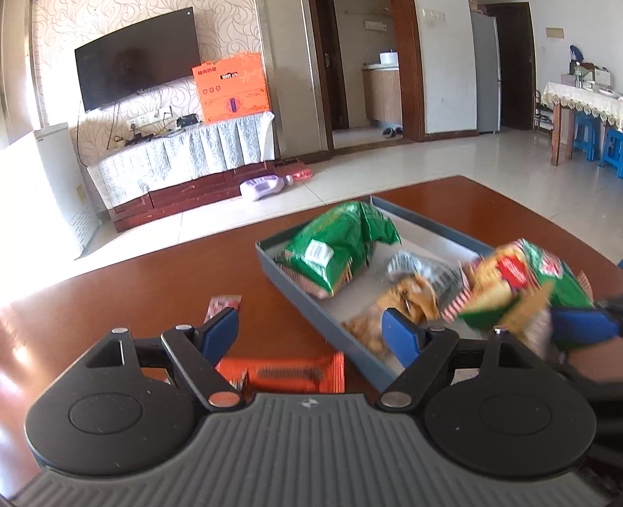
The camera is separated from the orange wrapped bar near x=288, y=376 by 20.3 centimeters.
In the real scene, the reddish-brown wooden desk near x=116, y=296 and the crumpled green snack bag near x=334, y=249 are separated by 30.5 centimeters, point to point.
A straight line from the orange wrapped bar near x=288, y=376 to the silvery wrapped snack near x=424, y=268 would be 14.5 centimeters long.
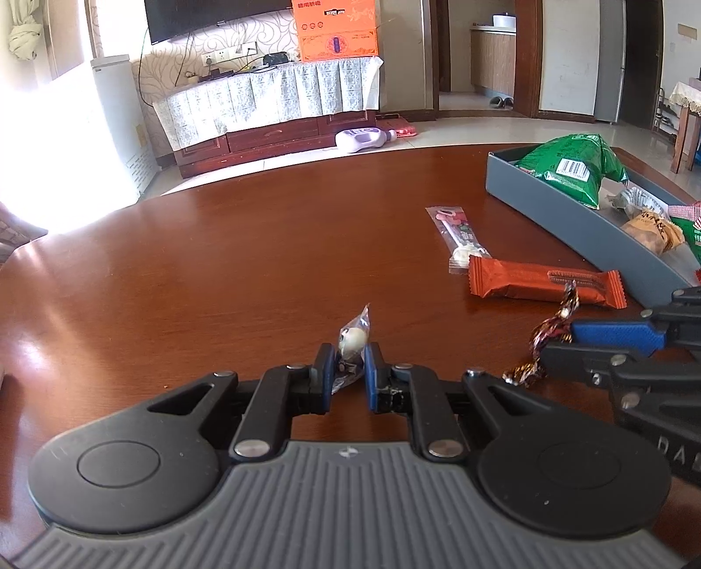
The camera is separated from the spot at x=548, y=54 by 195.4 centimeters.
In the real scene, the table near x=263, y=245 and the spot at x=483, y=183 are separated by 23.5 centimeters, point to point.
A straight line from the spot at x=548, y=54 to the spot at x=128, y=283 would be 317.7 centimeters long.
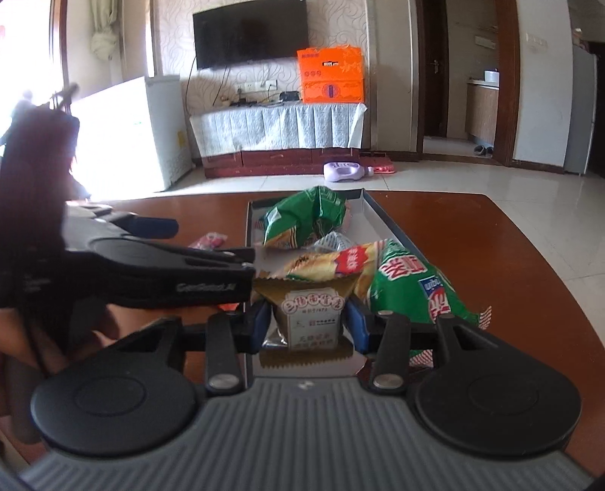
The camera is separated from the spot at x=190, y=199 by 53.3 centimeters.
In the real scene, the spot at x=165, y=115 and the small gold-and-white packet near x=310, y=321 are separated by 224.9 centimeters, point to point.
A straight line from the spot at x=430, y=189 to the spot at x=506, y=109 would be 148.4 centimeters long.
